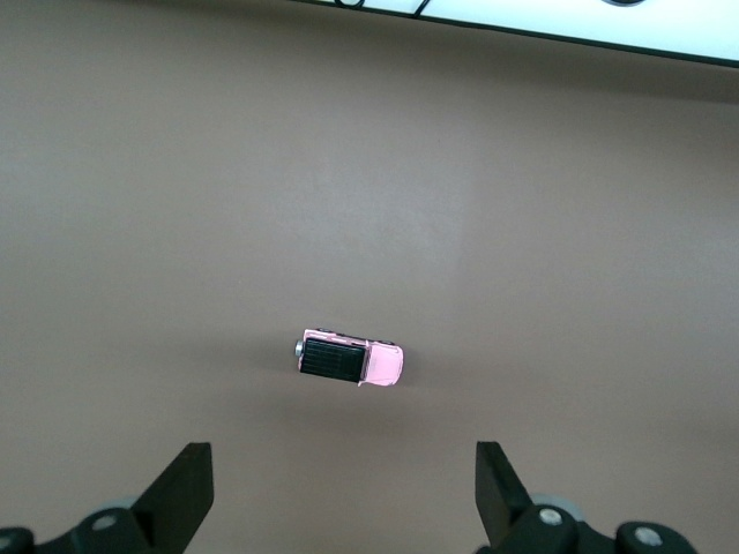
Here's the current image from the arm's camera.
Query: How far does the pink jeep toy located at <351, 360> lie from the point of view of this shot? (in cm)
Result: roughly 52.5 cm
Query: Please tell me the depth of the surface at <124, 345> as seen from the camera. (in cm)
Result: roughly 56.1 cm
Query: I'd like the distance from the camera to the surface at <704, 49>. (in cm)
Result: roughly 55.2 cm
